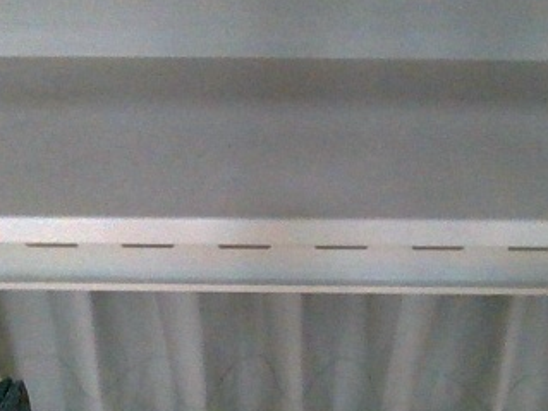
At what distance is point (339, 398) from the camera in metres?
0.797

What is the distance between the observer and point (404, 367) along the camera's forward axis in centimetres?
78.8

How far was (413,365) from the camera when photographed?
79.2 cm

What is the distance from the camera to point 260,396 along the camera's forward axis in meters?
0.837

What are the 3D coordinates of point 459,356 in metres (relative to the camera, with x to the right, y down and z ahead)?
(0.223, 0.183, 0.831)

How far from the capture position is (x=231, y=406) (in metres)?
0.826

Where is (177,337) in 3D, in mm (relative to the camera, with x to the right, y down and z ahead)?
(-110, 150, 769)

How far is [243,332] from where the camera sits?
81.4 cm

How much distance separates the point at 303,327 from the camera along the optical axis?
0.817 meters

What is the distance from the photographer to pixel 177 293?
745 mm

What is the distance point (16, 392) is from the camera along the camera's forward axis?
0.092m

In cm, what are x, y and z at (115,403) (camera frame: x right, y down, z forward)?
(-19.5, 24.4, 82.5)
